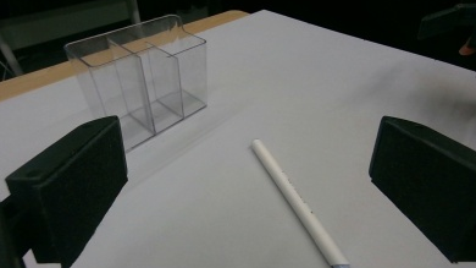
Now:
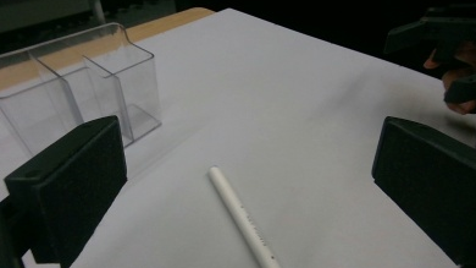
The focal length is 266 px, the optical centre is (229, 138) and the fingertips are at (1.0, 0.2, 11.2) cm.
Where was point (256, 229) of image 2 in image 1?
[296, 189]
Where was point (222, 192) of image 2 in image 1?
[265, 161]
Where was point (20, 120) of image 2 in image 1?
[103, 92]
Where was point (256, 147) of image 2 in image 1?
[293, 126]
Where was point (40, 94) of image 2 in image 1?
[119, 69]
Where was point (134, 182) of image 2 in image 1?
[183, 153]
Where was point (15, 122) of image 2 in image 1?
[100, 93]
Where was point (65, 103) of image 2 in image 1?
[136, 79]
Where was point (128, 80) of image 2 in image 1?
[185, 61]
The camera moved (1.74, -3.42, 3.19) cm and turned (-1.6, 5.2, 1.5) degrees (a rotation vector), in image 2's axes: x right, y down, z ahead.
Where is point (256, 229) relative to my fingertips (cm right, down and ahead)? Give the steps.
Same point in image 1: (296, 189)
Lens distortion: small
Without the rotation = (296, 189) rotated by (1.6, -5.2, -1.5) degrees = (272, 179)
Disparity in y = 179 − 229 = -50 px
Pixels from centre = 179 − 138 = 41 px
Depth = (focal length × move down − pixels from centre × move ahead) ÷ disparity = (266 × (-3.42) − 41 × 3.19) ÷ (-50) = (-909.72 − 130.79) ÷ (-50) = -1040.51 ÷ (-50) = 20.8 cm
Right of the camera = (x − centre x) × depth ÷ focal length = (256 − 229) × 20.8 ÷ 266 = 2.1 cm
Down from the camera = (y − centre y) × depth ÷ focal length = (229 − 138) × 20.8 ÷ 266 = 7.1 cm
Offset = (right, down, depth) − fingertips = (2.1, 7.1, 20.8) − (1.0, 0.2, 11.2) = (1.1, 6.9, 9.6) cm
Would closing now pinch that exact spot? no
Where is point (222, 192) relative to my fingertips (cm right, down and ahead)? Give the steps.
Same point in image 1: (265, 161)
Lens distortion: small
Without the rotation = (265, 161) rotated by (1.6, -5.2, -1.5) degrees = (241, 153)
Disparity in y = 153 − 192 = -39 px
Pixels from centre = 153 − 138 = 15 px
Depth = (focal length × move down − pixels from centre × move ahead) ÷ disparity = (266 × (-3.42) − 15 × 3.19) ÷ (-39) = (-909.72 − 47.85) ÷ (-39) = -957.57 ÷ (-39) = 24.6 cm
Right of the camera = (x − centre x) × depth ÷ focal length = (222 − 229) × 24.6 ÷ 266 = -0.6 cm
Down from the camera = (y − centre y) × depth ÷ focal length = (192 − 138) × 24.6 ÷ 266 = 5.0 cm
Offset = (right, down, depth) − fingertips = (-0.6, 5.0, 24.6) − (1.0, 0.2, 11.2) = (-1.6, 4.8, 13.4) cm
Would closing now pinch that exact spot? no
